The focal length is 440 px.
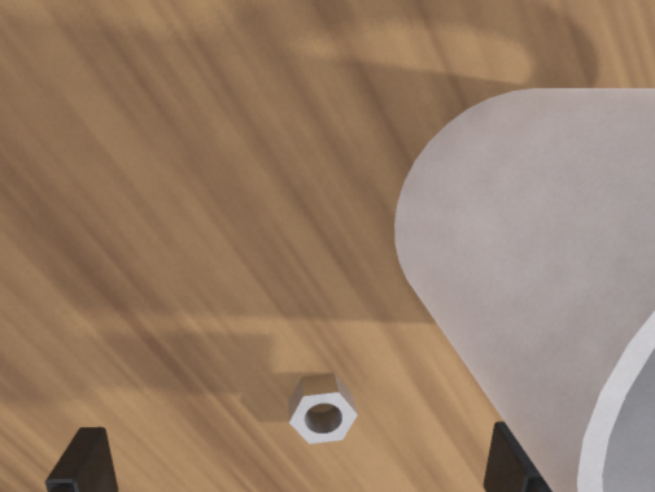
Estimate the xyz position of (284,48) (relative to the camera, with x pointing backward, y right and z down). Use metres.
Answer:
(-0.112, -0.011, -0.050)

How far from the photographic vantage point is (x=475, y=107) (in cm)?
12.1

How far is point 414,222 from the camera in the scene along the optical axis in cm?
11.3

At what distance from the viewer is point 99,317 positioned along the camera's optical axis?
0.429ft

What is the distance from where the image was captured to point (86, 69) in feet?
0.354

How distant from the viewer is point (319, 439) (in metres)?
0.143

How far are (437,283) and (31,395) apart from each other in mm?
134

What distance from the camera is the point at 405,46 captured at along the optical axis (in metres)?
0.115

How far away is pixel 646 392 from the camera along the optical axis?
10.7 cm

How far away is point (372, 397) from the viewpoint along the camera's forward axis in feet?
0.498

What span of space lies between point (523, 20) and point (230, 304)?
0.365 feet

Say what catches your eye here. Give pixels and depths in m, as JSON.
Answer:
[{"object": "mug", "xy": [584, 297], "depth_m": 0.055}, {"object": "nut", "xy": [323, 421], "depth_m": 0.147}]

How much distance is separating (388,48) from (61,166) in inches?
3.63

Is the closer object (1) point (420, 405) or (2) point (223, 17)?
(2) point (223, 17)

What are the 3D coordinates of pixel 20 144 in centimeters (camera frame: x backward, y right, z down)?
(-11.2, -8.2, -2.7)

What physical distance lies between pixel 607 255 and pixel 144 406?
0.141 metres
